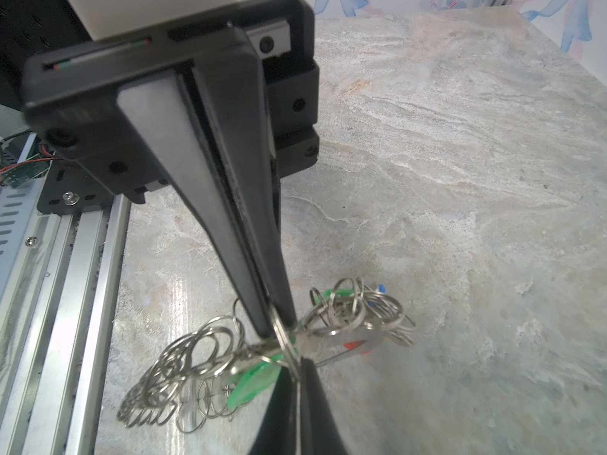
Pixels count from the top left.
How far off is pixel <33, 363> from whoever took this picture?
Estimated at 20.3 centimeters.

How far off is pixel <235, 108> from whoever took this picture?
Estimated at 7.8 centimeters.

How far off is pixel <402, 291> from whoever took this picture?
Estimated at 24.2 centimeters.

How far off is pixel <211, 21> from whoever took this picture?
Estimated at 8.8 centimeters.

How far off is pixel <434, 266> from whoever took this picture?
Estimated at 25.5 centimeters.

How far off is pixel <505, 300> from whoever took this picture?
Estimated at 24.3 centimeters.

